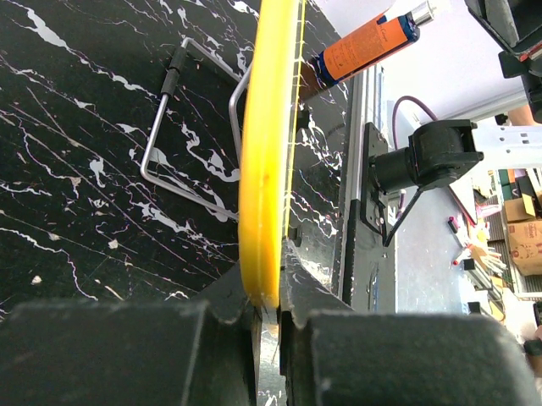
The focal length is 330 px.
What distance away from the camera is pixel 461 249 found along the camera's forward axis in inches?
32.91

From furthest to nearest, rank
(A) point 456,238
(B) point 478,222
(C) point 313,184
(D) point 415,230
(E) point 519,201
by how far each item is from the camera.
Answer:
(E) point 519,201
(B) point 478,222
(A) point 456,238
(D) point 415,230
(C) point 313,184

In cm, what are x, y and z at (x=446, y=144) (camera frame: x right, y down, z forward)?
(23.5, -8.4, 44.2)

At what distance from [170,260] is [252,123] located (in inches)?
8.47

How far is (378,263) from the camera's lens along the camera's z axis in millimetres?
495

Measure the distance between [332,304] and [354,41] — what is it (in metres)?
0.476

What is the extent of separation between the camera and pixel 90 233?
219 mm

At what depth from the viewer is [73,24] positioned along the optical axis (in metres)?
0.243

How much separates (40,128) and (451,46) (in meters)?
0.724

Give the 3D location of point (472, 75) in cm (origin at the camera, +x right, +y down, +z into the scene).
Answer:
(43.4, -28.2, 70.5)

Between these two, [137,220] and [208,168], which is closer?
[137,220]

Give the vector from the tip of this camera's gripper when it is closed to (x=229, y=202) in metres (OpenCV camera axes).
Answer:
(-0.039, -0.023, 0.165)

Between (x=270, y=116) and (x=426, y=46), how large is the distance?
74.1cm

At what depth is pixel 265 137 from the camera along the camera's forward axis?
63 mm

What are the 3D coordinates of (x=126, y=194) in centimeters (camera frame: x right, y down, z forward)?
(-10.8, -0.8, 24.3)

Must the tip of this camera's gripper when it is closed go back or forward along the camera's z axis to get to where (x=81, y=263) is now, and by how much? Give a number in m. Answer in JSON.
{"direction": "forward", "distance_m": 0.062}

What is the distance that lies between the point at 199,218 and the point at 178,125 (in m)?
0.085

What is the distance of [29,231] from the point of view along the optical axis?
19.5 centimetres

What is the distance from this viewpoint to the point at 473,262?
81.6 cm

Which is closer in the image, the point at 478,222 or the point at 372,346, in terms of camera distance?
the point at 372,346

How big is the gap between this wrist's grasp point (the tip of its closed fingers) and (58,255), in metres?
0.142

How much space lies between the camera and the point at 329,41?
22.06 inches

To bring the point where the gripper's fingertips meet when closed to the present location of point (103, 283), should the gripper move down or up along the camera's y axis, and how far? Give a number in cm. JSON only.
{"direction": "down", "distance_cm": 3.3}

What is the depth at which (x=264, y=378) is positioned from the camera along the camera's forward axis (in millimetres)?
297

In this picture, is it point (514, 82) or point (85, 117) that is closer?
point (85, 117)

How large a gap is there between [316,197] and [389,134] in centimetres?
31.5

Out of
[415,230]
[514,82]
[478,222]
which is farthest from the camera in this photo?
[478,222]
